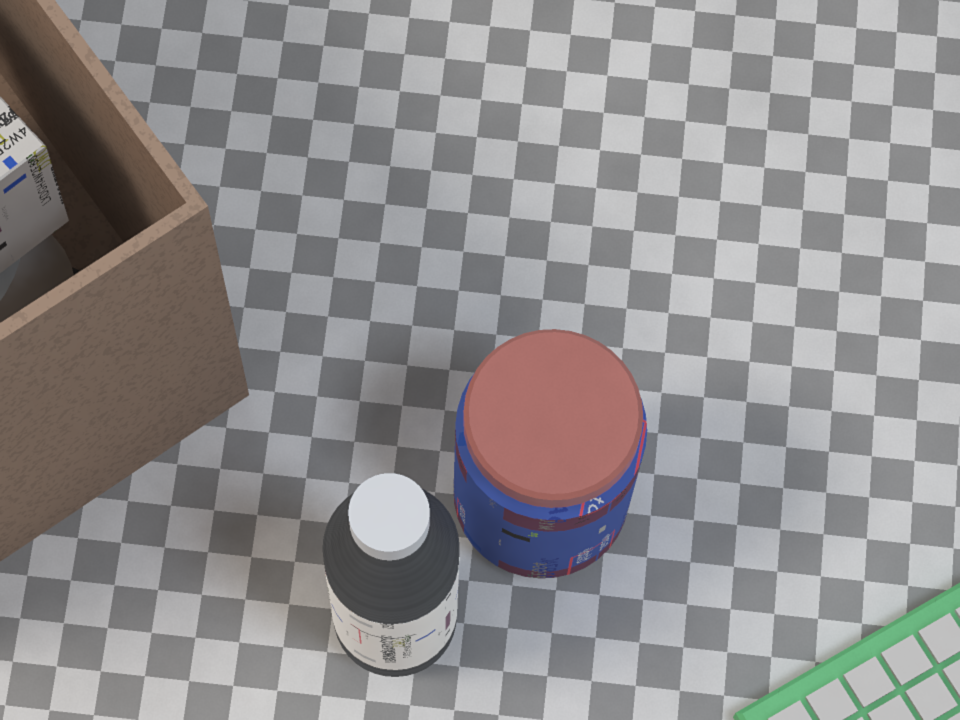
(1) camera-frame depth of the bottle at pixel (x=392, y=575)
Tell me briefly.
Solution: Estimated at 95.2 cm.
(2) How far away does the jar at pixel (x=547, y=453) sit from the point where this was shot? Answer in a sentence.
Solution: The depth is 98.8 cm.
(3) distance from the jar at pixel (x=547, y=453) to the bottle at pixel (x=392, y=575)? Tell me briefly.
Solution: Roughly 8.3 cm.
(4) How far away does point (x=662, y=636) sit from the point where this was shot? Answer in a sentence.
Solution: Its depth is about 108.9 cm.
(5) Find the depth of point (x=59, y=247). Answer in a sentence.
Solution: Its depth is about 106.4 cm.
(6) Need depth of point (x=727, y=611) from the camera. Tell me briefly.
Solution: Looks like 109.3 cm.
